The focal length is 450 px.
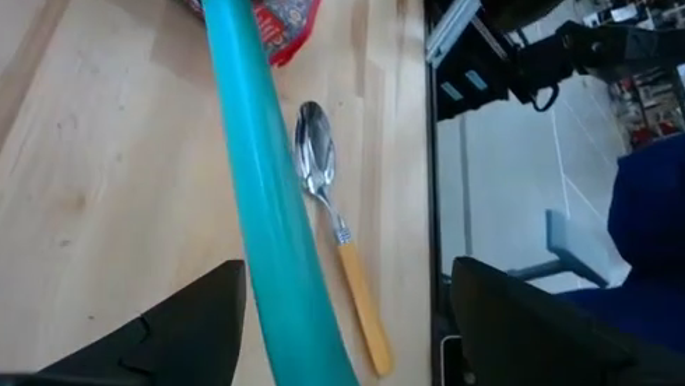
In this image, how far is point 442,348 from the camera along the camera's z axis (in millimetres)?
362

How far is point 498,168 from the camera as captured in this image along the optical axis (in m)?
2.940

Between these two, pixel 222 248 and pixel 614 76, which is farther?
pixel 614 76

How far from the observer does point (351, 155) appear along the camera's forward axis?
35.4cm

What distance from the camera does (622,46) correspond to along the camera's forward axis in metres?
0.600

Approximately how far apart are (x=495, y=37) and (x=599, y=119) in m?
5.625

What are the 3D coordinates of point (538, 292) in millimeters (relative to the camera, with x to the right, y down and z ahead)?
(37, 19, 87)

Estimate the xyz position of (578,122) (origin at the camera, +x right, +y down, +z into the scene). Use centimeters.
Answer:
(246.3, -74.2, 493.1)

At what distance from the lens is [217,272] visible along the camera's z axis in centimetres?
9.5

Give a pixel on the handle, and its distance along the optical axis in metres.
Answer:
(271, 207), 0.081 metres

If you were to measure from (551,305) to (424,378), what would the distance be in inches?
11.77

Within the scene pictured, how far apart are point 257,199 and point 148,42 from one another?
0.656 ft

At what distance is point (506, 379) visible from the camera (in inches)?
3.34

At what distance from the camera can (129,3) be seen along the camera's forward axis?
9.26 inches

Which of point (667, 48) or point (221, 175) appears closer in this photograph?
point (221, 175)

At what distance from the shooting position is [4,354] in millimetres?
157

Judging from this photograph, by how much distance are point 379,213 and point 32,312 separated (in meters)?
0.248

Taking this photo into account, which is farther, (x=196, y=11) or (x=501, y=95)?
(x=501, y=95)
